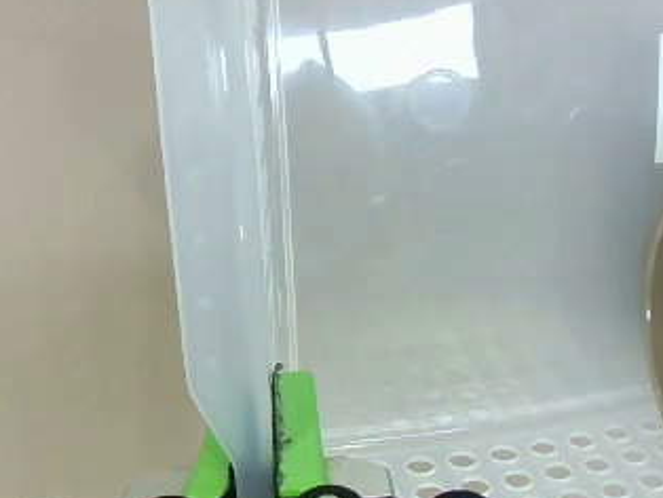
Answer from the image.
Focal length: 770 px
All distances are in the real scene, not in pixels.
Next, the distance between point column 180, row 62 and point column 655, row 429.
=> 20.1 cm
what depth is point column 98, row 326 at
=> 24.5 cm
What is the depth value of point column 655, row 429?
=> 23.3 cm
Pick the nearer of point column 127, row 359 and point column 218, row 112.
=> point column 218, row 112
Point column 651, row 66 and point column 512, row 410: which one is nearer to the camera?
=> point column 651, row 66
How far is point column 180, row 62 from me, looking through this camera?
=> 10.4 cm
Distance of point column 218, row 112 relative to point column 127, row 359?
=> 16.1 cm
